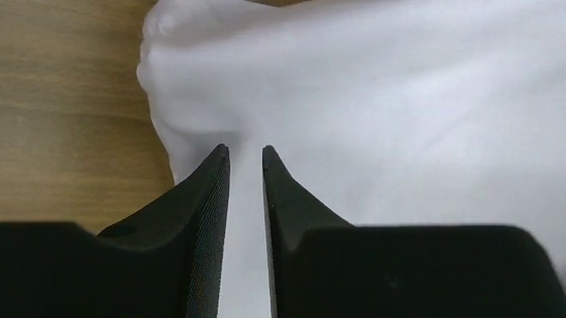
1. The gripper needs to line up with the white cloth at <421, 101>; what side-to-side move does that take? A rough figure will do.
Right: 8 centimetres
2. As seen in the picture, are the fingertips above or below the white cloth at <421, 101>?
Below
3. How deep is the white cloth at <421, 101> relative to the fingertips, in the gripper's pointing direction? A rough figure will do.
Approx. 4 centimetres
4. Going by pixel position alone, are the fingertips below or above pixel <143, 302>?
Above
